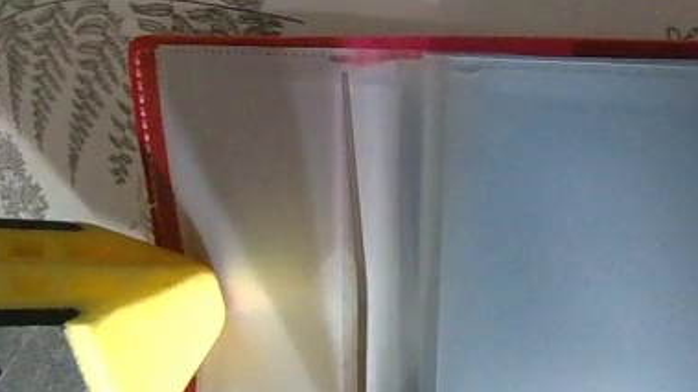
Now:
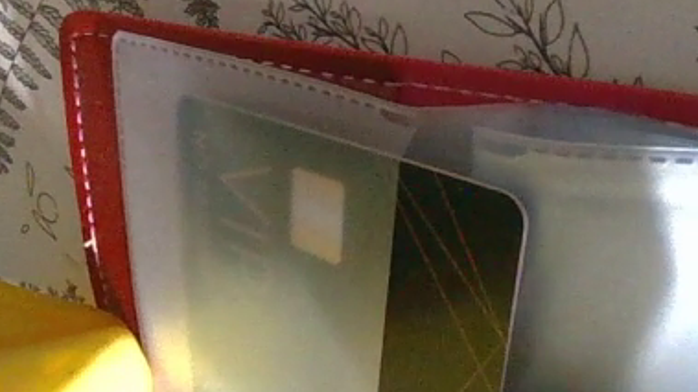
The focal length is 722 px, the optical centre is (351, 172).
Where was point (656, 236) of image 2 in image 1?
[535, 227]
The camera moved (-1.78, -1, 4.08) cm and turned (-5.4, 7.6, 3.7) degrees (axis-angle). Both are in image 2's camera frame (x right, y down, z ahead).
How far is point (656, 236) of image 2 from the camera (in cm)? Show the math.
In image 1: (535, 227)
Lens distortion: small
With the camera's turn undone = (535, 227) rotated by (5.4, -7.6, -3.7) degrees = (436, 150)
Shift in x = 436 - 656 = -220 px
Pixels from centre = 436 - 351 = 85 px
Depth = (focal length * move right - pixels from centre * move ahead) / shift = (722 * (-1.78) - 85 * 4.08) / (-220) = (-1285.16 - 346.8) / (-220) = -1631.96 / (-220) = 7.4 cm
